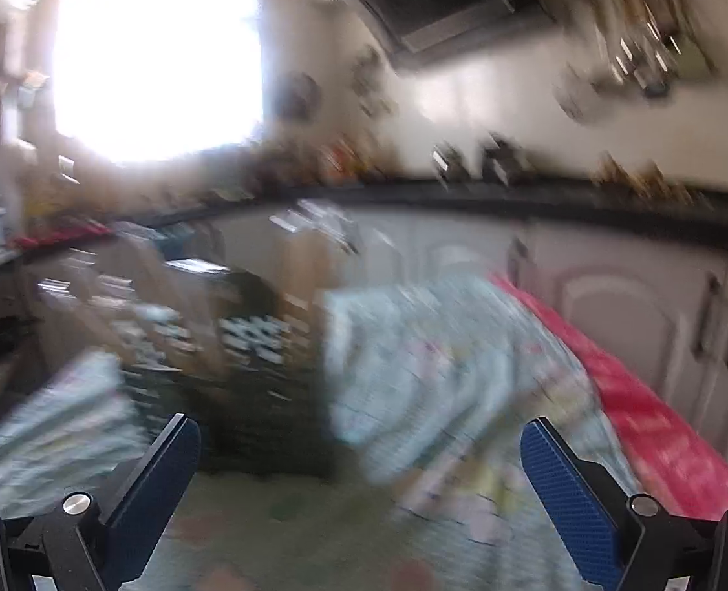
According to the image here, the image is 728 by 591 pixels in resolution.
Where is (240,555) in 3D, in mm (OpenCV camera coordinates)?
(-84, 177, 219)

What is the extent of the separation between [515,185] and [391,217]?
1.236 feet

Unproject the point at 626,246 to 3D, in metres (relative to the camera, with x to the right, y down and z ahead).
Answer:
(0.421, -0.083, 0.536)

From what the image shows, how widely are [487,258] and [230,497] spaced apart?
0.718m

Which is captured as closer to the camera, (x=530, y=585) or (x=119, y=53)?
(x=530, y=585)

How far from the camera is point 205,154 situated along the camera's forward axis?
197.0cm

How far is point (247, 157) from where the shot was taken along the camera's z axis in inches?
79.58

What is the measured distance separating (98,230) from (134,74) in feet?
3.525

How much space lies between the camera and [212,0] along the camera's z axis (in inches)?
71.28

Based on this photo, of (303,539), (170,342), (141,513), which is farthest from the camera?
(170,342)

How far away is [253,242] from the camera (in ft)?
5.455

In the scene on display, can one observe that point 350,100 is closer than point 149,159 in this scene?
No

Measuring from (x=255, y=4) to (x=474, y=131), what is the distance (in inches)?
64.66

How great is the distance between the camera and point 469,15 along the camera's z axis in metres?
1.153

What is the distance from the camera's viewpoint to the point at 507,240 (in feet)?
2.526

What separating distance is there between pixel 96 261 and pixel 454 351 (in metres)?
1.472

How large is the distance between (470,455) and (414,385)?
132 mm

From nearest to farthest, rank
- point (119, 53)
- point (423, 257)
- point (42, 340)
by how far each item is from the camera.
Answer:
1. point (423, 257)
2. point (42, 340)
3. point (119, 53)

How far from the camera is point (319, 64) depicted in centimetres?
214.0

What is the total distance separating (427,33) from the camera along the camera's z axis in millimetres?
1366

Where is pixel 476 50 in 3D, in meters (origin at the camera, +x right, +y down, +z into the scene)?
(0.431, -0.948, 1.278)

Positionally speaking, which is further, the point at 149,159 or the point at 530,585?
the point at 149,159

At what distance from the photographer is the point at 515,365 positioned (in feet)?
1.407
